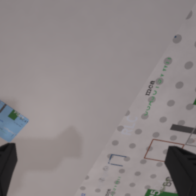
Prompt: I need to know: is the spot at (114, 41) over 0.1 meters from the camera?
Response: Yep.

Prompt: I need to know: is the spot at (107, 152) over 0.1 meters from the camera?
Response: Yep.

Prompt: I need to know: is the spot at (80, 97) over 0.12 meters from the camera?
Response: Yep.

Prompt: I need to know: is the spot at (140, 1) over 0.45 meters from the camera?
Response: Nope.

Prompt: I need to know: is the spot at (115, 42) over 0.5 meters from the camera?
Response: Nope.

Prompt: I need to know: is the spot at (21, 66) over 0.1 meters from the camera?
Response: Yep.

